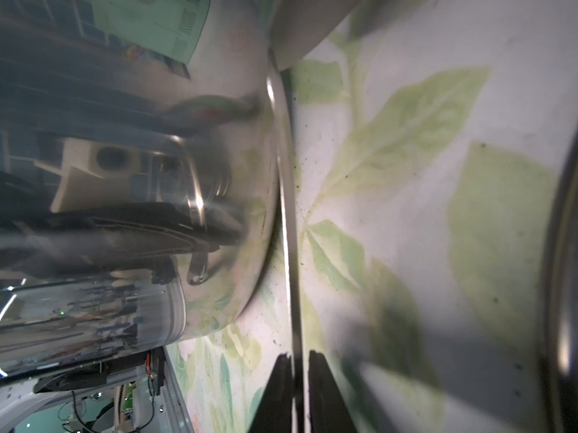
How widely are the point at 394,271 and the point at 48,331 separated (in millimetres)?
127

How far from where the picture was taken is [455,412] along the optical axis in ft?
0.214

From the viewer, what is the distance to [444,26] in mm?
71

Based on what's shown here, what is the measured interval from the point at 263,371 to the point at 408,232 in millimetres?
118

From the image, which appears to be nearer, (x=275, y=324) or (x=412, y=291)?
(x=412, y=291)

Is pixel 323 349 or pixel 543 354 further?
pixel 323 349

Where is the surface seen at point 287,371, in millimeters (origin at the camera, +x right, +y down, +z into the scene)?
(-1, 48, 78)

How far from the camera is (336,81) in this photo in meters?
0.103

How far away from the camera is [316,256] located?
110 mm

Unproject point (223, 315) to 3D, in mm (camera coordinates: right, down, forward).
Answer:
(-38, 55, 142)

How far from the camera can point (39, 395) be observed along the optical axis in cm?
39.0

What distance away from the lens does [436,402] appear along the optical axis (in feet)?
0.227

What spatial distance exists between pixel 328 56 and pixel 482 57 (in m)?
0.061

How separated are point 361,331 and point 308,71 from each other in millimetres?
110

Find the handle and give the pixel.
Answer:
[288, 225]

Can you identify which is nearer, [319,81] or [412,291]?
[412,291]

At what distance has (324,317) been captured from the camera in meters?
0.105

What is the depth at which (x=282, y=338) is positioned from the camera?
128 mm
